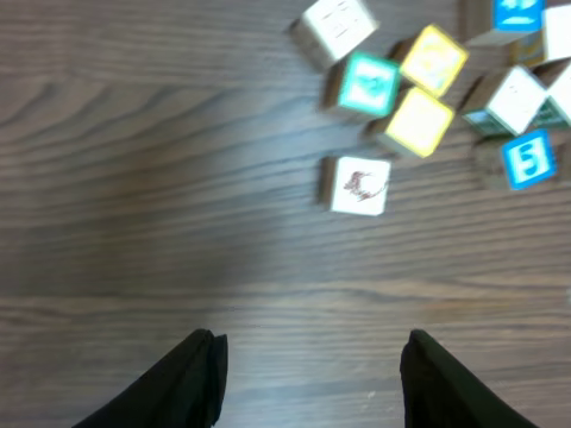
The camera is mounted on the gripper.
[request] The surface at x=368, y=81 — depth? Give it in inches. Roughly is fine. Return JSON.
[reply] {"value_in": 8}
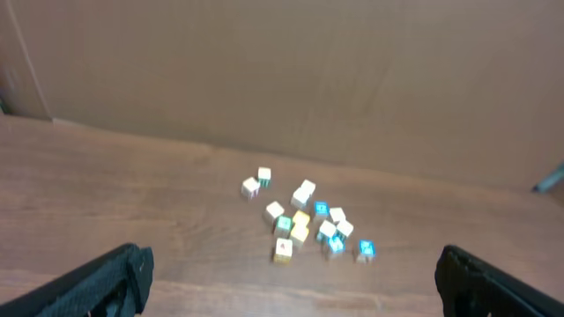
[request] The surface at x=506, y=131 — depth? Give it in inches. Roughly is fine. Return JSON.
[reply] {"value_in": 31}
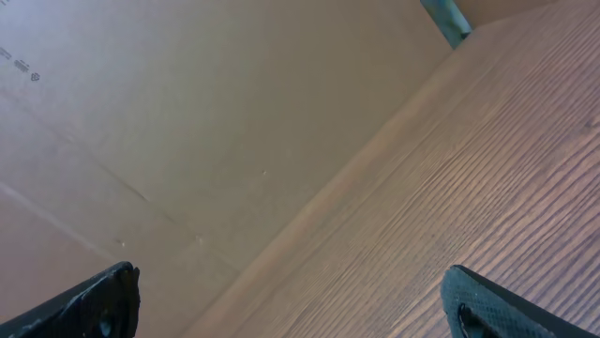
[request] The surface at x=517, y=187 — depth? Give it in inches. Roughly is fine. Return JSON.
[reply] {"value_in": 11}
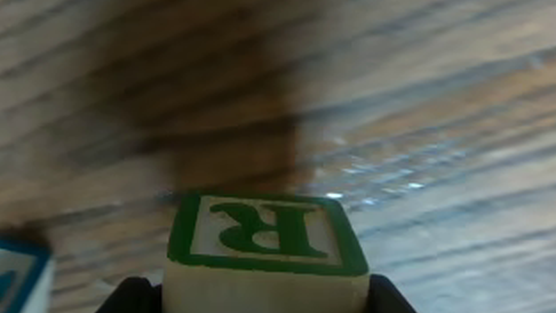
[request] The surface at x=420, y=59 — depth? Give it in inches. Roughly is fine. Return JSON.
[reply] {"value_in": 5}
